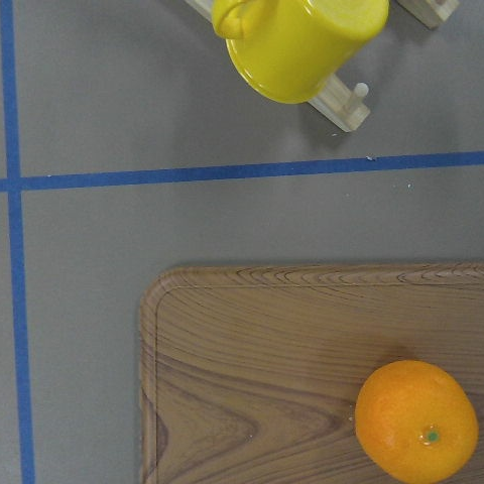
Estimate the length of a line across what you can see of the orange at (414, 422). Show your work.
Real span ≈ 7.1 cm
Endpoints: (375, 462), (455, 381)
Span in pixels = √((455 - 375)² + (462 - 381)²) = 114 px
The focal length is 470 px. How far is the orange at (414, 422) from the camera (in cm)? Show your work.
Depth = focal length × real span / span in pixels = 470 × 7.1 / 114 = 29.3 cm
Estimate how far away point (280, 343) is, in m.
0.331
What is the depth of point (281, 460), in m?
0.332
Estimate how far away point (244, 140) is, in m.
0.346
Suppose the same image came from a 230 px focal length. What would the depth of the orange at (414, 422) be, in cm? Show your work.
Depth = focal length × real span / span in pixels = 230 × 7.1 / 114 = 14.3 cm
